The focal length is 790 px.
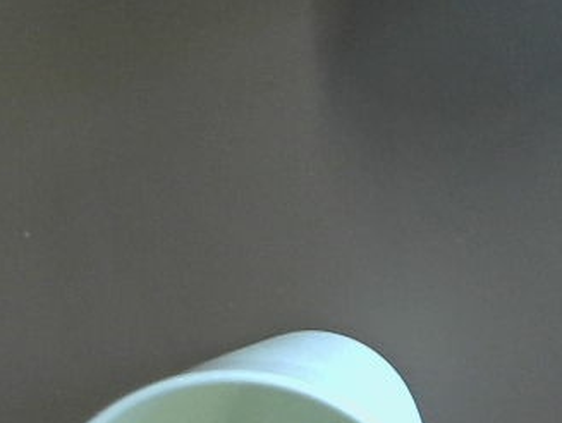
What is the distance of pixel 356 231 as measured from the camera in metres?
0.214

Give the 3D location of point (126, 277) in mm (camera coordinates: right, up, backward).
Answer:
(-42, -18, -227)

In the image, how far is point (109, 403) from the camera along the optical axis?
0.756ft

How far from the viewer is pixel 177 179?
8.78 inches

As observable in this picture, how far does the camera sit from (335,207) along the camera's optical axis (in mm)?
215

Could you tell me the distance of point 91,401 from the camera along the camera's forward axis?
0.759 ft

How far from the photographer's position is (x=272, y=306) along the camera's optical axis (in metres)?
0.220

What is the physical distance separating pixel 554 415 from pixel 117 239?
12.7 cm

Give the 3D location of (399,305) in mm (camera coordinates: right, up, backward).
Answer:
(32, -25, -213)

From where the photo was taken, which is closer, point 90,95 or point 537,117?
point 537,117

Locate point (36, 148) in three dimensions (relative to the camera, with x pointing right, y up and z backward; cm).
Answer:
(-6.7, 1.8, -23.1)

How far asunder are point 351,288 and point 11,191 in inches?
3.88

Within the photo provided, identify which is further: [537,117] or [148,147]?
[148,147]

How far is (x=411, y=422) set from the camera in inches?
8.02

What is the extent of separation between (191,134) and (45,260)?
5.4 centimetres

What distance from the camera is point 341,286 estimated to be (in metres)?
0.216

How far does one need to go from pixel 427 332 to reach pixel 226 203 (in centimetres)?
6.4

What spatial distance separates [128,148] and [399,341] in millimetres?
91

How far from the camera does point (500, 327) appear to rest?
8.19 inches

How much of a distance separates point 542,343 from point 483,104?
6.5 centimetres
